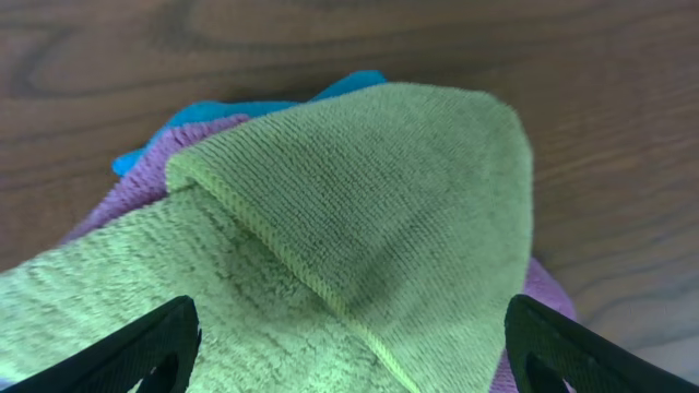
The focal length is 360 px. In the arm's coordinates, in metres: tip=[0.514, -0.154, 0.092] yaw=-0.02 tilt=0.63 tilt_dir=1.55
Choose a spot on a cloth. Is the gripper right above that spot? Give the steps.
Cloth: at (204, 110)
Going straight down, the gripper lands at: (346, 296)
Error right in the image ≈ -0.069 m
Error up in the image ≈ 0.089 m
Image right, in the arm's axes = (cos(yaw), sin(yaw)) = (cos(-0.02), sin(-0.02)) = (1.000, -0.020)
Image up, in the arm's axes = (-sin(yaw), cos(yaw)) = (0.020, 1.000)
Move = error right · image right + error up · image up = -0.069 · (1.000, -0.020) + 0.089 · (0.020, 1.000) = (-0.067, 0.090) m
New position = tip + move = (0.514, -0.154) + (-0.067, 0.090) = (0.447, -0.064) m
Distance to move = √((-0.067)² + 0.090²) = 0.112 m
Lined up (within 0.02 m)? 0.112 ≥ 0.02, so no
